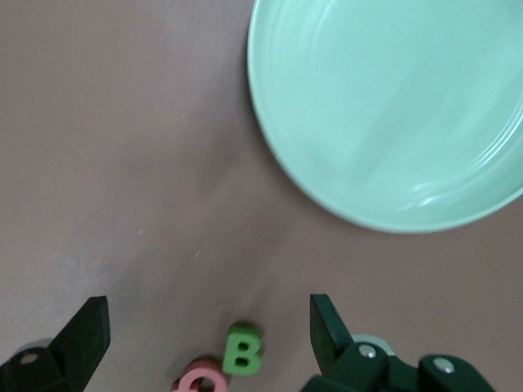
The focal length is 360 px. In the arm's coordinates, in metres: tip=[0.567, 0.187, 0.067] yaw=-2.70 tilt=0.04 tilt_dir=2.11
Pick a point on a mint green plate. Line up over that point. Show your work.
Mint green plate: pixel (386, 56)
Going straight down, the gripper lands at: (214, 248)
Error right in the picture ≈ 0.107 m
Error up in the picture ≈ 0.120 m
Picture right, in the arm's axes = (cos(yaw), sin(yaw)) = (cos(-2.70), sin(-2.70)) = (-0.904, -0.427)
Picture up, in the arm's axes = (-sin(yaw), cos(yaw)) = (0.427, -0.904)
Move = error right × picture right + error up × picture up = 0.107 × (-0.904, -0.427) + 0.120 × (0.427, -0.904) = (-0.045, -0.154) m
Goal = tip + move = (0.567, 0.187) + (-0.045, -0.154) = (0.522, 0.033) m
Distance to move = √((-0.045)² + (-0.154)²) = 0.160 m
Lined up before the move (within 0.02 m)? 0.160 ≥ 0.02, so no
